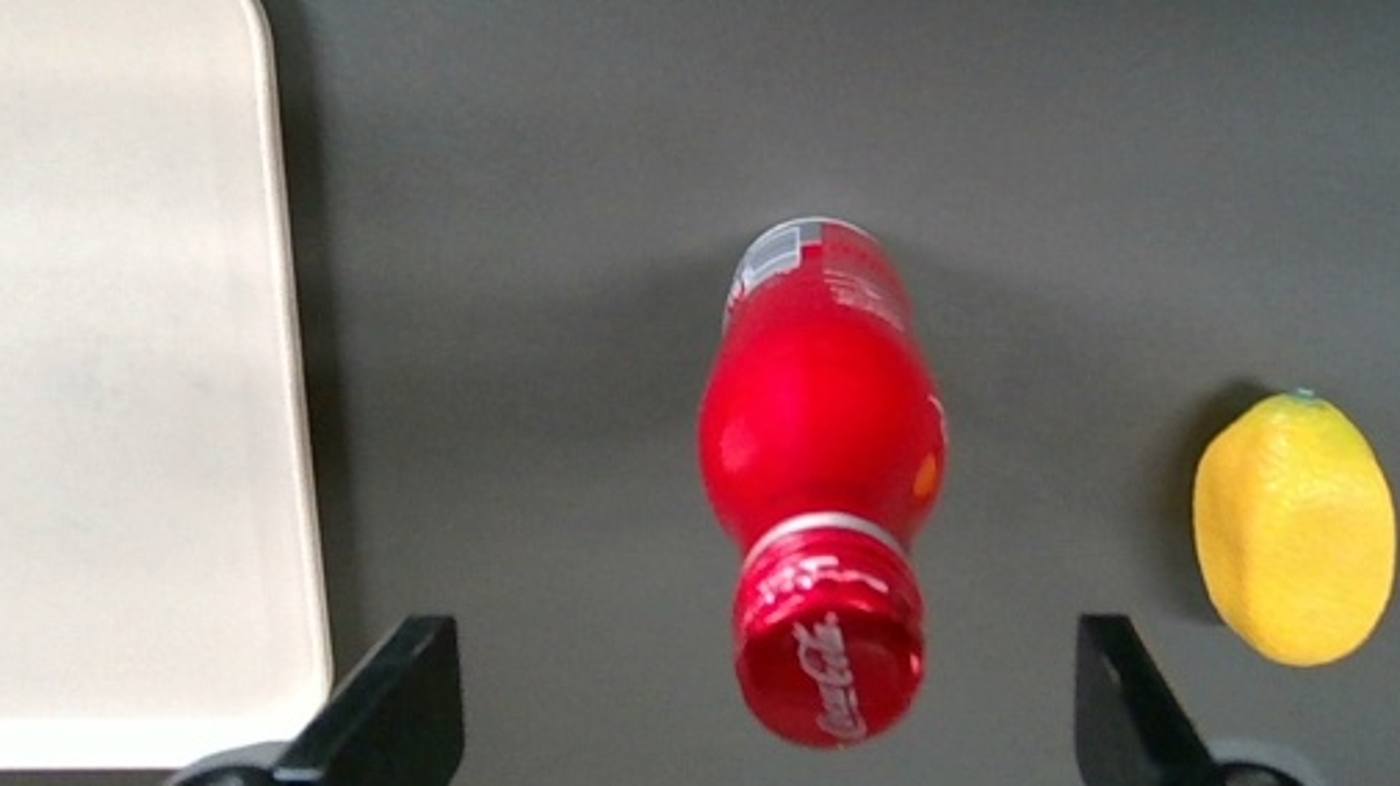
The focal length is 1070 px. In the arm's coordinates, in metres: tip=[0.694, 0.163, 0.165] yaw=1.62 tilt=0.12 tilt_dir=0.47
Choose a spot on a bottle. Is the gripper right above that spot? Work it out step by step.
Bottle: at (820, 413)
Going straight down, the gripper lands at: (756, 629)
Offset right in the image ~ 0.011 m
Offset up in the image ~ 0.018 m
Image right, in the arm's axes = (cos(yaw), sin(yaw)) = (cos(1.62), sin(1.62)) = (-0.049, 0.999)
Image up, in the arm's axes = (-sin(yaw), cos(yaw)) = (-0.999, -0.049)
Move = offset right * image right + offset up * image up = 0.011 * (-0.049, 0.999) + 0.018 * (-0.999, -0.049) = (-0.019, 0.010) m
Goal = tip + move = (0.694, 0.163) + (-0.019, 0.010) = (0.675, 0.173) m
Distance to move = sqrt((-0.019)**2 + 0.010**2) = 0.021 m
Lined up (within 0.02 m)? 0.021 >= 0.02, so no
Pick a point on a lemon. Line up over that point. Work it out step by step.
Lemon: at (1293, 510)
Going straight down, the gripper lands at: (756, 629)
Offset right in the image ~ 0.150 m
Offset up in the image ~ -0.053 m, after correcting for the viewing angle (in raw pixels, the point is above the landing spot)
Image right, in the arm's axes = (cos(yaw), sin(yaw)) = (cos(1.62), sin(1.62)) = (-0.049, 0.999)
Image up, in the arm's axes = (-sin(yaw), cos(yaw)) = (-0.999, -0.049)
Move = offset right * image right + offset up * image up = 0.150 * (-0.049, 0.999) + (-0.053) * (-0.999, -0.049) = (0.046, 0.152) m
Goal = tip + move = (0.694, 0.163) + (0.046, 0.152) = (0.740, 0.315) m
Distance to move = sqrt(0.046**2 + 0.152**2) = 0.159 m
Already lined up (within 0.02 m)? 0.159 >= 0.02, so no
